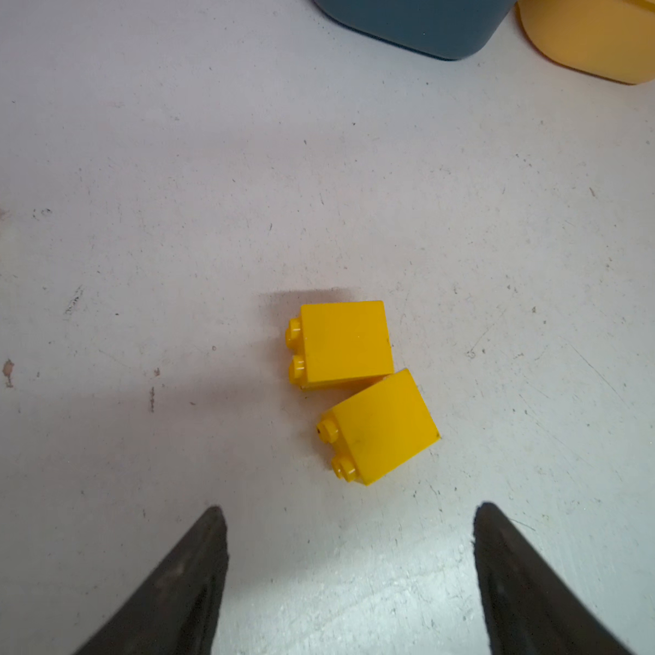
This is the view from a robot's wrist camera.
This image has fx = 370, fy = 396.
Seen from the camera, does the yellow-orange container at pixel (620,39) appear closer or farther than the yellow lego at pixel (376,428)?
farther
Toward the yellow lego at pixel (376,428), does the yellow-orange container at pixel (620,39) need to move up or down in the image?
down
Keeping the yellow-orange container at pixel (620,39) where it is, which way must the yellow lego at pixel (376,428) be moved to reach it, right or left?
right
